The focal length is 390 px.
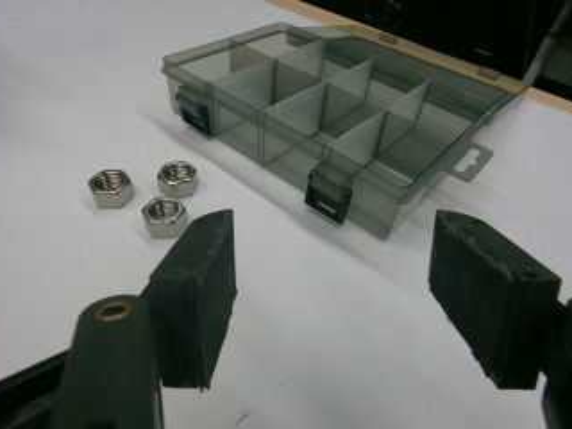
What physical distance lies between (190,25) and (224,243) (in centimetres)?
41.8

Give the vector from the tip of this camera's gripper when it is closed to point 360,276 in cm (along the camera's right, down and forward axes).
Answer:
(2.6, 2.6, 9.1)

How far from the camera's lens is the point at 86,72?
1.108 feet

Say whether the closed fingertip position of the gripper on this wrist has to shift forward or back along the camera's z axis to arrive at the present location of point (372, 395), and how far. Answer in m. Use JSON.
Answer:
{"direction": "forward", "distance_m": 0.047}

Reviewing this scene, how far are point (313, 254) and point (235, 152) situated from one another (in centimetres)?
10.1

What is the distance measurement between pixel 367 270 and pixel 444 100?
16.0 cm

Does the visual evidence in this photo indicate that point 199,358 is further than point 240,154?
No

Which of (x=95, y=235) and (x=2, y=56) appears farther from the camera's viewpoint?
(x=2, y=56)

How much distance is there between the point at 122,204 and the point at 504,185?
25.2 cm

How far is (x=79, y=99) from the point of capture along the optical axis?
306mm

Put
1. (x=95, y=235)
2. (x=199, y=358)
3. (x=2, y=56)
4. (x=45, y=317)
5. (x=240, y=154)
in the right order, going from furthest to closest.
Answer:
1. (x=2, y=56)
2. (x=240, y=154)
3. (x=95, y=235)
4. (x=45, y=317)
5. (x=199, y=358)

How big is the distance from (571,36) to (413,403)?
1.638 m

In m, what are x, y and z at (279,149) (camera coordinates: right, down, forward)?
(-0.003, -0.040, 0.237)

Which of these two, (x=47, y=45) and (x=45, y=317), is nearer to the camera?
(x=45, y=317)

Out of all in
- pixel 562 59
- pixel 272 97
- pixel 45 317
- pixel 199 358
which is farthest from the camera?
pixel 562 59

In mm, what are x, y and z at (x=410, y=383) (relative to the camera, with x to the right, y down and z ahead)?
(53, 72, 164)

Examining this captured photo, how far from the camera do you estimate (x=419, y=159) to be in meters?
0.247

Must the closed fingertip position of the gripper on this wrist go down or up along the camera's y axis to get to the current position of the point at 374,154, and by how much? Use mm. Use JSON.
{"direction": "up", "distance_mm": 47}

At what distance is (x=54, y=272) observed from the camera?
19.2 cm

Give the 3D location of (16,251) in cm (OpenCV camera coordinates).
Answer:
(-13.5, 1.8, 19.9)

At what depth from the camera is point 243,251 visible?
209 millimetres

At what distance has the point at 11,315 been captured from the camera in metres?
0.174

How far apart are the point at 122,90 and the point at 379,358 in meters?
0.284

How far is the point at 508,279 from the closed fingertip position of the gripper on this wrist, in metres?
0.052

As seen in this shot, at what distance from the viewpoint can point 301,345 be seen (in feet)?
0.567

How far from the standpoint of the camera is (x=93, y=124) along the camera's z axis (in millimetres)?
284

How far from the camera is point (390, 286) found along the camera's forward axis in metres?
0.199
